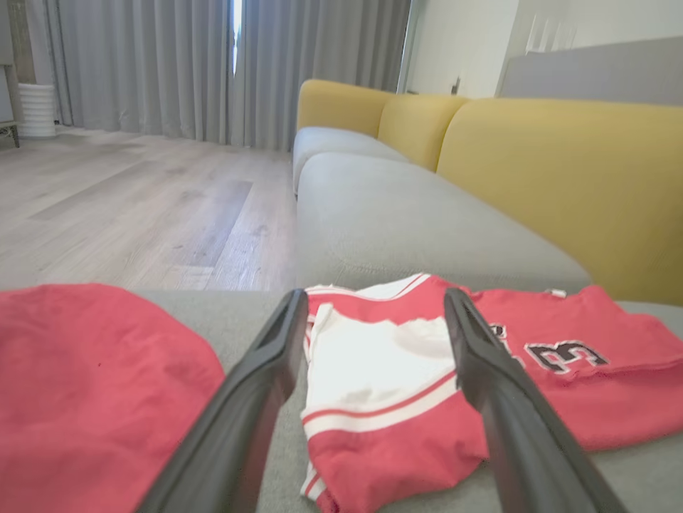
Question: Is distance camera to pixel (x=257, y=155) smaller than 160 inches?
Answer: yep

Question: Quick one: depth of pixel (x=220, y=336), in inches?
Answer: 11.3 inches from the camera.

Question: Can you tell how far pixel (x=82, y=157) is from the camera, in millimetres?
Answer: Maybe 2229 millimetres.

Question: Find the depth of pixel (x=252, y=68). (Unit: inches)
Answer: I'd estimate 125.4 inches.

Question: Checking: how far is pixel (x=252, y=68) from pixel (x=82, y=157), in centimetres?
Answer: Just about 162.8 centimetres.

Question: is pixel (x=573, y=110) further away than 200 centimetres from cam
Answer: nope

